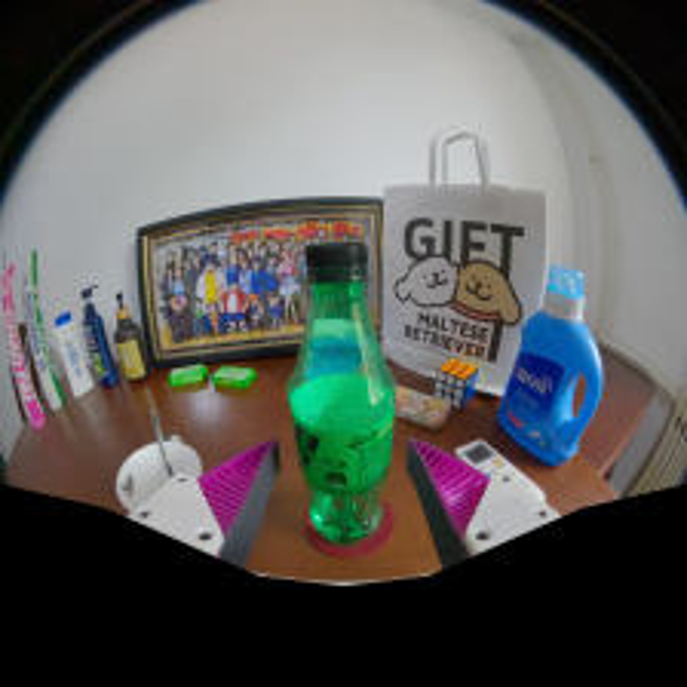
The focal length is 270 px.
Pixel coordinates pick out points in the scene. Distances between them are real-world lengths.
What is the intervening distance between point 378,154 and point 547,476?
75.5cm

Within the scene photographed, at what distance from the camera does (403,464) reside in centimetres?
29.8

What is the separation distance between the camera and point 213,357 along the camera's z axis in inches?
22.34

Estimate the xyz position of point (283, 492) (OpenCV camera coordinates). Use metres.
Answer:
(-0.068, 0.169, 0.264)

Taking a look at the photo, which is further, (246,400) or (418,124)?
(418,124)

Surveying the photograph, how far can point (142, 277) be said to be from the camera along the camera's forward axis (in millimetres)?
484

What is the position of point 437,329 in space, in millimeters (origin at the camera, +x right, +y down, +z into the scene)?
(166, -23, 460)

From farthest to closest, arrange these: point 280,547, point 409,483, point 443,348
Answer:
1. point 443,348
2. point 409,483
3. point 280,547

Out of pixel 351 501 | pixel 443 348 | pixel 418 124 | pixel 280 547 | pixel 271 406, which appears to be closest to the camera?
pixel 351 501

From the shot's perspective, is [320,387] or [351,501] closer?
[320,387]

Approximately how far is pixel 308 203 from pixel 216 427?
487 millimetres

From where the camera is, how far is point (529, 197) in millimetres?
270

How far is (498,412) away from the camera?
34.8 cm

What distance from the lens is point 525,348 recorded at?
0.286m

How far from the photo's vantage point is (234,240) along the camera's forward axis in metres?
0.540

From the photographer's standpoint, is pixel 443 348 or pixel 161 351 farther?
pixel 161 351

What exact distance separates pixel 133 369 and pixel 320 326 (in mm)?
575

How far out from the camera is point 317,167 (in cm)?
55.2

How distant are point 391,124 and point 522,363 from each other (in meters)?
0.668

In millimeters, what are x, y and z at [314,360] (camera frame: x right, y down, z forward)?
(-16, 9, 141)

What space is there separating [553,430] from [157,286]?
793 millimetres

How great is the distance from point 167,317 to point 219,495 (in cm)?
58.9

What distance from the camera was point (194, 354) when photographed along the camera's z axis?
0.556 metres
